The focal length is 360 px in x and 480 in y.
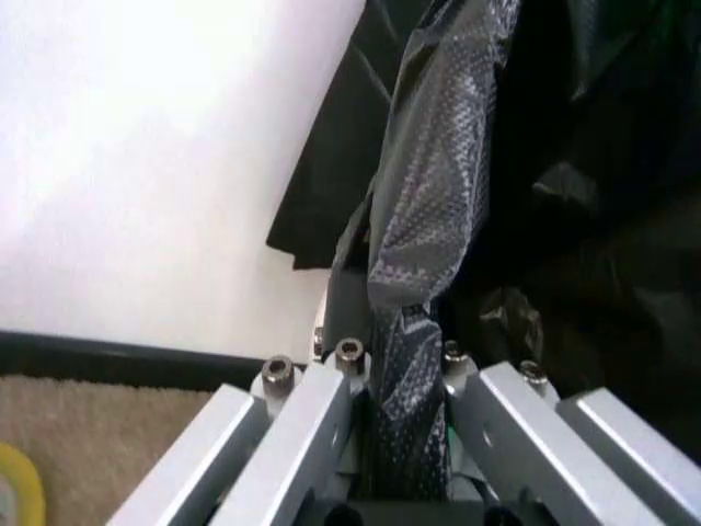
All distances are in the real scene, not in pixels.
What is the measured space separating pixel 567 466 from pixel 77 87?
0.32 meters

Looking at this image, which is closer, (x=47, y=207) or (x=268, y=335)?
(x=47, y=207)

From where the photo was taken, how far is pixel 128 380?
1.362ft

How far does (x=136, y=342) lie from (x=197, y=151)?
202 mm

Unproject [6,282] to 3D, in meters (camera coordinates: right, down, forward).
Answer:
(-0.311, 0.011, 0.316)

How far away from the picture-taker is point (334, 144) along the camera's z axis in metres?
0.26

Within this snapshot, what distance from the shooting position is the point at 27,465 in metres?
0.31

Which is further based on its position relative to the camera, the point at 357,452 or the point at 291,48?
the point at 291,48

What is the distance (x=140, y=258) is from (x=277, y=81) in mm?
186

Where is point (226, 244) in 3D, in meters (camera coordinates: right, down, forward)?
(-0.125, -0.016, 0.356)

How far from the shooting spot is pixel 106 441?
0.38m

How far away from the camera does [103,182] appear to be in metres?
0.29

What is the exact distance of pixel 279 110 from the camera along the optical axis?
0.976 feet

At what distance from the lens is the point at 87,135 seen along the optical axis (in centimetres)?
26.9

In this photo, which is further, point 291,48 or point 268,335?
point 268,335

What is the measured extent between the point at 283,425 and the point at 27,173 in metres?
0.32

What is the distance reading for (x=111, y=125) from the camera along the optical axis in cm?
27.0

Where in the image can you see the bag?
(427, 220)
